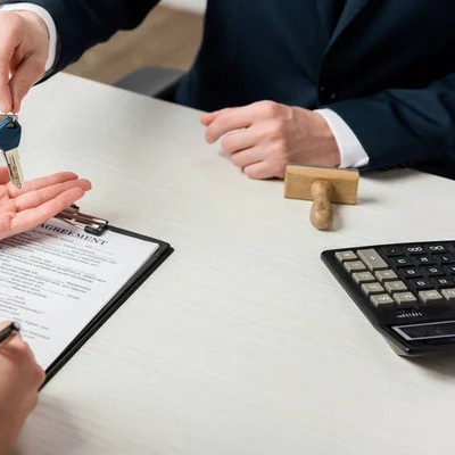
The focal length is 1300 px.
(1) Depth to the key near column 7, row 142, please. I need it in metres.
Solution: about 1.18 metres
(2) Which is more close to camera, the wooden stamp near column 321, row 190 or the point at column 212, row 388?
Solution: the point at column 212, row 388
(3) The point at column 162, row 223 and the point at column 358, row 65: which of them is farther from the lens?
Solution: the point at column 358, row 65
(4) Give the 3D distance separating the wooden stamp near column 321, row 190 and the key near column 7, row 142. I need it in metres.
Solution: about 0.30 metres
(5) Find the depth of the point at column 60, row 248. I need it in metres.
Solution: about 1.17 metres
(6) Report the point-to-point distance between the point at column 358, row 65 and the point at column 60, row 248. I need it in metres.
Solution: about 0.49 metres
